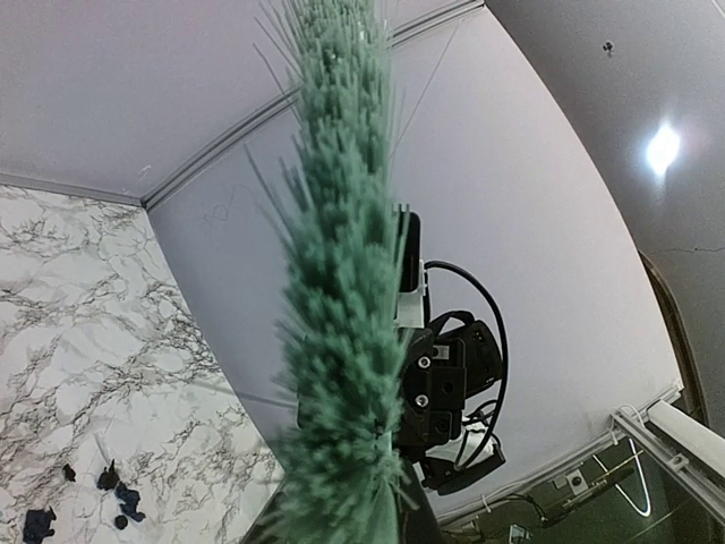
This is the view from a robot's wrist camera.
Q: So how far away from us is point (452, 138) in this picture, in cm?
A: 75.1 centimeters
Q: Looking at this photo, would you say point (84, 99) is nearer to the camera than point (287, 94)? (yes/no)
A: yes
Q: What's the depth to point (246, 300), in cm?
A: 83.2 centimeters
